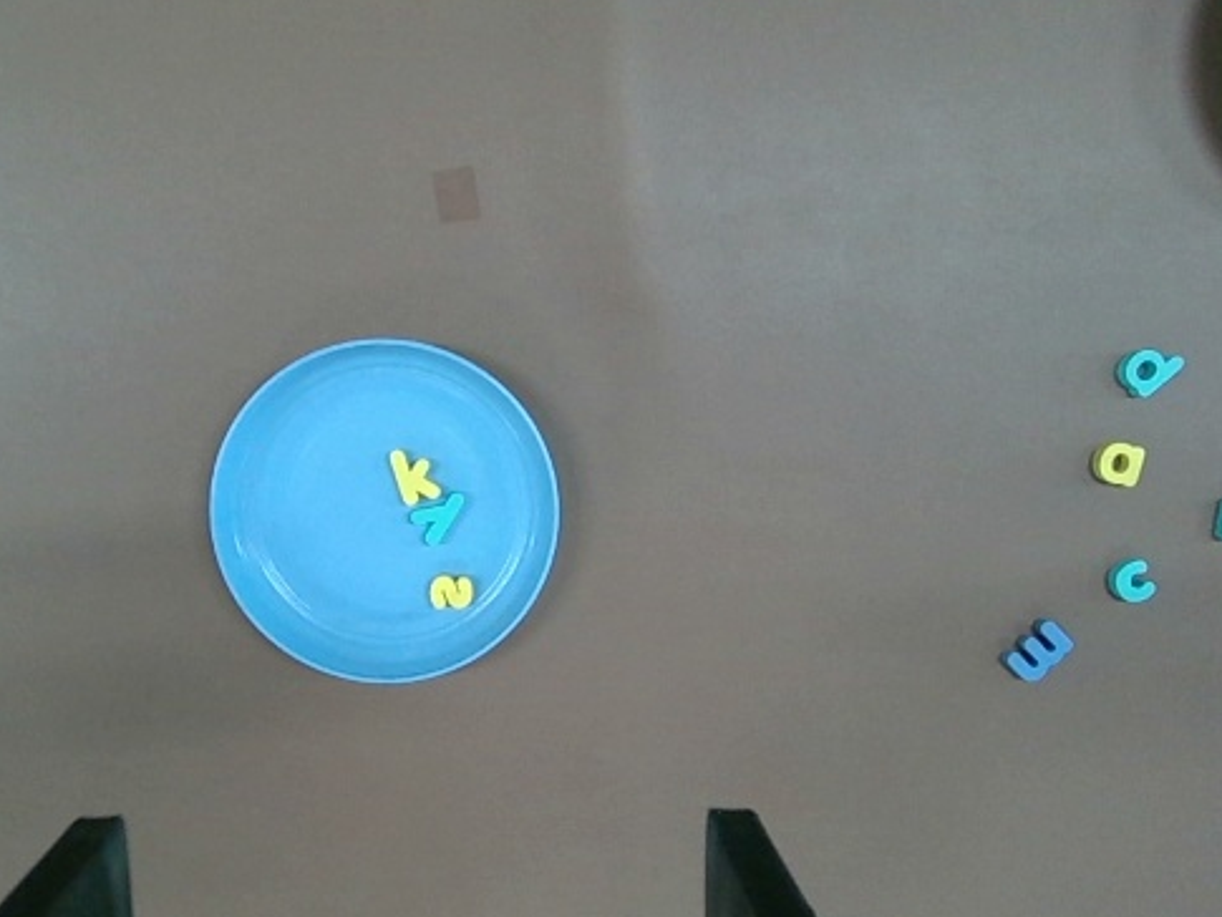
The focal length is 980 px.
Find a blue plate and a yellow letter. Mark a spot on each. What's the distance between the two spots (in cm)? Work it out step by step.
Blue plate: pixel (379, 588), depth ≈ 57.9 cm
Yellow letter: pixel (452, 590), depth ≈ 57.5 cm
Gap in the image plane ≈ 4.3 cm
Depth gap = 57.9 - 57.5 = 0.4 cm
Distance = √(gap in the image plane² + depth gap²) = √(4.3² + 0.4²) = 4.3 cm
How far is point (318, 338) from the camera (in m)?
0.566
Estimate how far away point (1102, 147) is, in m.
0.555
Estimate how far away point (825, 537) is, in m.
0.581
